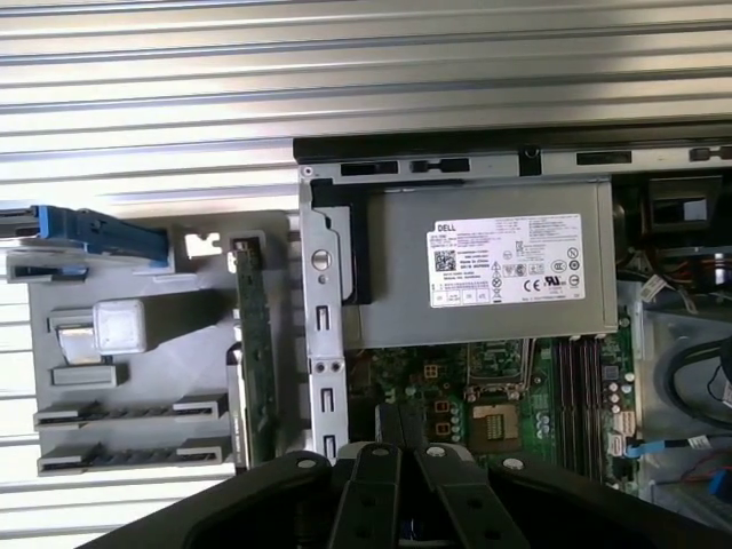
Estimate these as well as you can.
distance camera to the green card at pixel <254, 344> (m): 0.320
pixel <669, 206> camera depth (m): 0.229
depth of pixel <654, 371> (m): 0.378
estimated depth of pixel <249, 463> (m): 0.304
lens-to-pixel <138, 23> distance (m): 0.374
